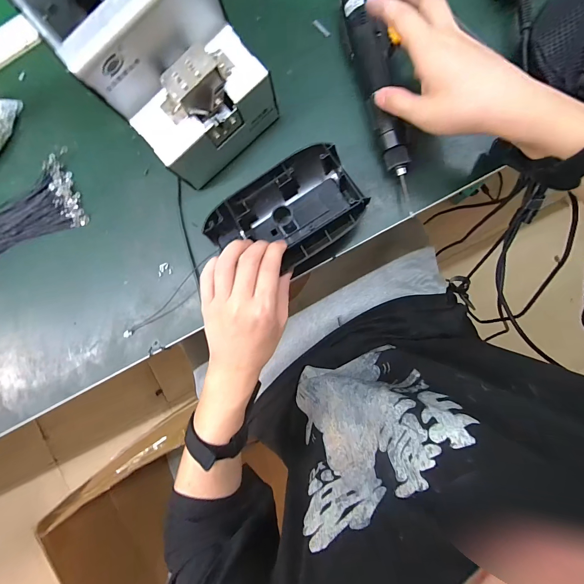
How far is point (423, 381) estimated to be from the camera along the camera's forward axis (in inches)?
13.39

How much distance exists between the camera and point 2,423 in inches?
15.29

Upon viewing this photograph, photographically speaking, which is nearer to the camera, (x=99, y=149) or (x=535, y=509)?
(x=535, y=509)

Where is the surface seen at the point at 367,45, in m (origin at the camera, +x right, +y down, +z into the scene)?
(0.076, -0.249, 0.322)

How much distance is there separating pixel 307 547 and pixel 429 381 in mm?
191

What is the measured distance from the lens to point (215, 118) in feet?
0.948

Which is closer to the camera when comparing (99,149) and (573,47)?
(573,47)

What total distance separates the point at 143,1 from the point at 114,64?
0.155ft

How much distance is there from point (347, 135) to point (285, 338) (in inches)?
12.72

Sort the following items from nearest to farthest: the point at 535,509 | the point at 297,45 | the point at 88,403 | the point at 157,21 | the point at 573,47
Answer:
the point at 535,509 → the point at 157,21 → the point at 573,47 → the point at 297,45 → the point at 88,403

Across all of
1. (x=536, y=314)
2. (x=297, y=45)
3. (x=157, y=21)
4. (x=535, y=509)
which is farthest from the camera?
(x=536, y=314)

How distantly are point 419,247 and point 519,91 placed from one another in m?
0.334

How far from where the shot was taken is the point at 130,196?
375mm

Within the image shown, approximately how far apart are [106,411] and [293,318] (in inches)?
38.59

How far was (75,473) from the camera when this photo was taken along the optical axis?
1150mm

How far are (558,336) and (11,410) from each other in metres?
0.657

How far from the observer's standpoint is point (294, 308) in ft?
1.866

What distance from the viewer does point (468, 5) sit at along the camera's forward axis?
337 mm

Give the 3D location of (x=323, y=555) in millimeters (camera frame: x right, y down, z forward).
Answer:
(25, 211, 254)

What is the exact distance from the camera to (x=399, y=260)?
529 mm

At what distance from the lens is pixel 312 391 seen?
45.9cm

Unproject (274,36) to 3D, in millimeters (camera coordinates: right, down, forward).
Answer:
(-20, -286, 356)
